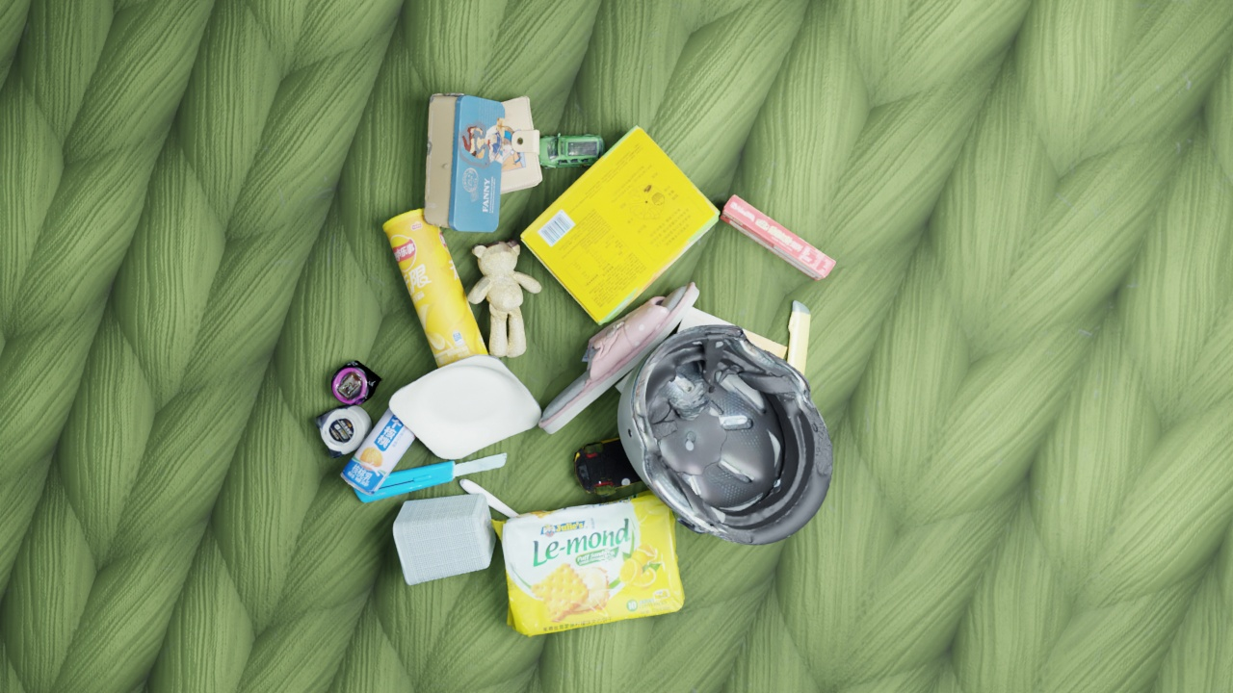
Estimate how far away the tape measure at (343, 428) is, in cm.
120.7
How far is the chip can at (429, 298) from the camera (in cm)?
116.6
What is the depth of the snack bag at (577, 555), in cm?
115.6
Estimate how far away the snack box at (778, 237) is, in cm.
112.1
